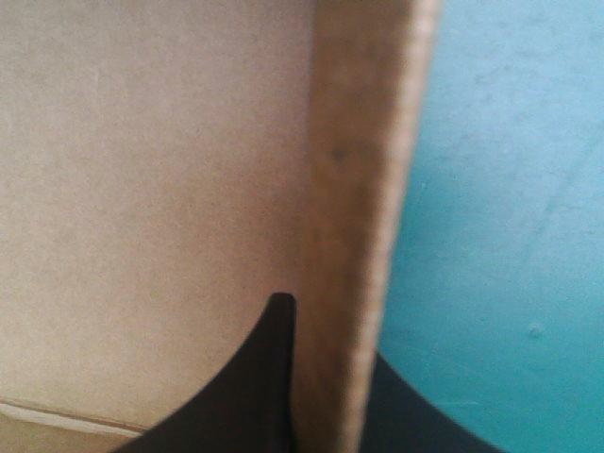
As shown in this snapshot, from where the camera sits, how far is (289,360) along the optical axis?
0.088 metres

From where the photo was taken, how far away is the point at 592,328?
0.167 meters

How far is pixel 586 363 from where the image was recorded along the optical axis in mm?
170

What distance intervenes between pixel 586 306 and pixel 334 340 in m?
0.118

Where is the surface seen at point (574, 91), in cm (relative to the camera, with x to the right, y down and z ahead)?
(8.6, -3.6, 14.9)

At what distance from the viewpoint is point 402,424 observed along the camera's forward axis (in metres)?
0.066

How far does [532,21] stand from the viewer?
145 millimetres

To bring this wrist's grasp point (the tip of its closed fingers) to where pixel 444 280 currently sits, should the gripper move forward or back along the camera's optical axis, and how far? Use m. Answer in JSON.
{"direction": "forward", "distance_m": 0.048}

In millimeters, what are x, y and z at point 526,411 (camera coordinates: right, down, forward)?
(85, 79, 178)

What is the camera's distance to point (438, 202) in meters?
0.163

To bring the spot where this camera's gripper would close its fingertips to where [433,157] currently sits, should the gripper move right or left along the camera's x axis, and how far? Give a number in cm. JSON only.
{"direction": "right", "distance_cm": 4.4}

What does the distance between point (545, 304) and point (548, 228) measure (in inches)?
1.11

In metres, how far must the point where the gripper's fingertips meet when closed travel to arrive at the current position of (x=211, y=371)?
0.078

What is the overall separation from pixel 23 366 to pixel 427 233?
170mm

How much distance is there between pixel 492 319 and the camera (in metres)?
0.171

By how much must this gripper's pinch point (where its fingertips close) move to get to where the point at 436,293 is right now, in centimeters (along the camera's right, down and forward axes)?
(4.8, 0.0, 5.0)

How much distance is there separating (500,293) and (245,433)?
0.132 metres

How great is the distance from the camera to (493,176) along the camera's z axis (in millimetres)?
159

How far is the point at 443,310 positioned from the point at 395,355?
0.085 feet

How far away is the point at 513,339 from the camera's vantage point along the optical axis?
0.172 m

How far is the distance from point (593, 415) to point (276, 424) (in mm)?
164

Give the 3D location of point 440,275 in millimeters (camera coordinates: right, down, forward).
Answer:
(51, 26, 170)
